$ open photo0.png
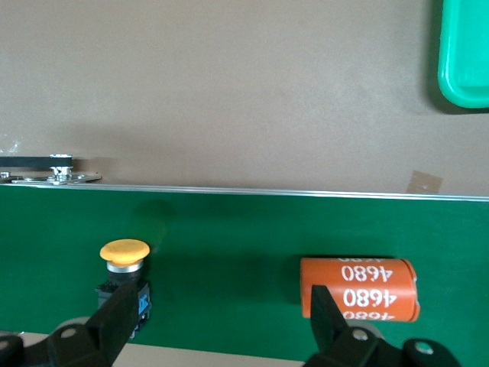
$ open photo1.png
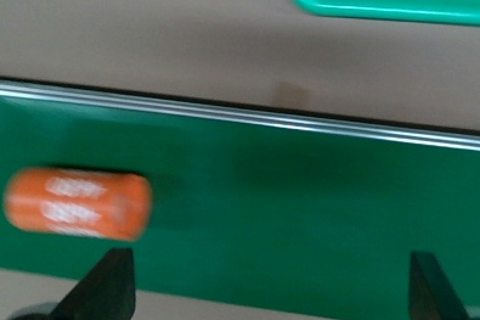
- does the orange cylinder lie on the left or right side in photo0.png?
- right
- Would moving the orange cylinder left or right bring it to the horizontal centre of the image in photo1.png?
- right
